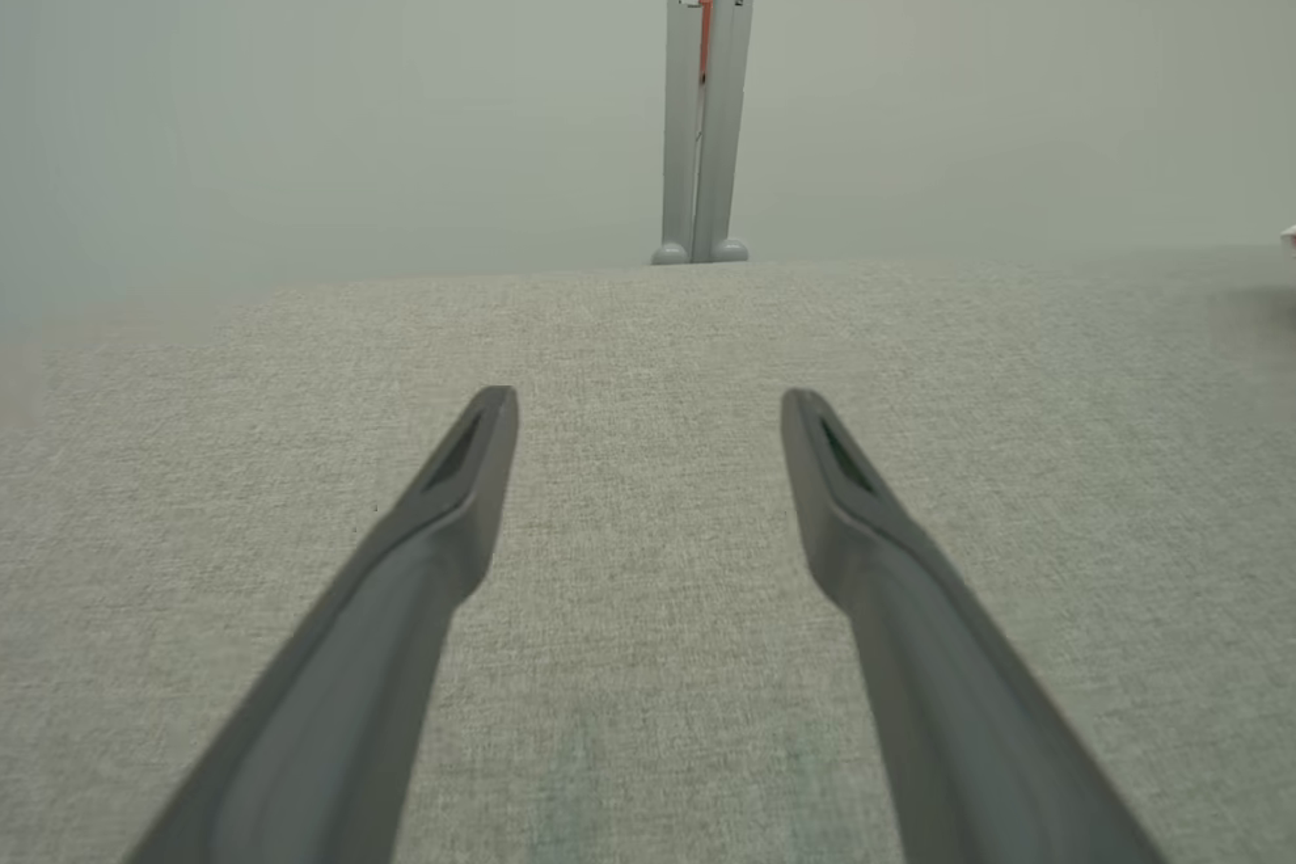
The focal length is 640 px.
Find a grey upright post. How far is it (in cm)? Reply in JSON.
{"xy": [706, 96], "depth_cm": 60.8}
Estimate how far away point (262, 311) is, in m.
0.323
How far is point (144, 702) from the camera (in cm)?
15.4
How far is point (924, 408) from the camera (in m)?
0.242
